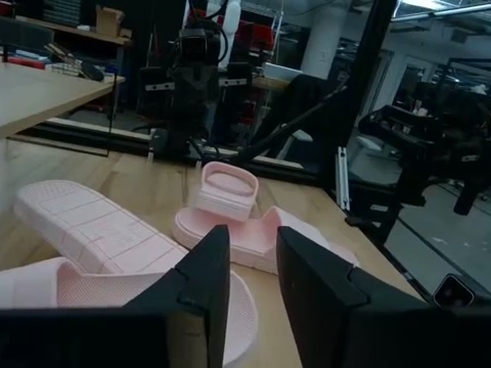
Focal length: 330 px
How far forward of the tool tip is the strapped slide near (95, 233), along the tool axis?
A) 17.6 cm
B) 6.3 cm
C) 10.5 cm
-> A
Sideways distance, fingertips to the strapped slide near (95, 233)?
A) left by 13.0 cm
B) right by 13.0 cm
-> A
